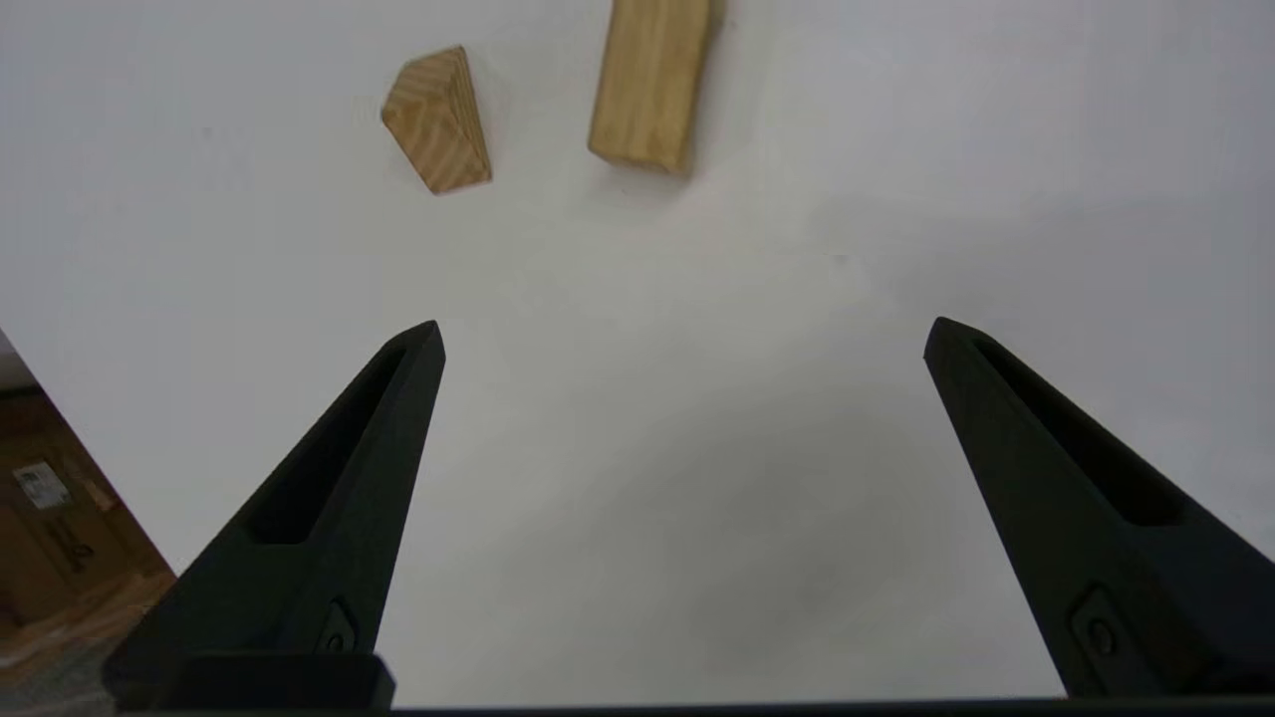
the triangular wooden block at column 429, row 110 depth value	8 inches
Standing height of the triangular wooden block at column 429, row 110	1 inch
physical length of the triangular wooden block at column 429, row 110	2 inches
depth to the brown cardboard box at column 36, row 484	32 inches
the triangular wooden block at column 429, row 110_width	1 inch
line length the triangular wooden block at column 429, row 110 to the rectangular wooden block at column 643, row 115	3 inches
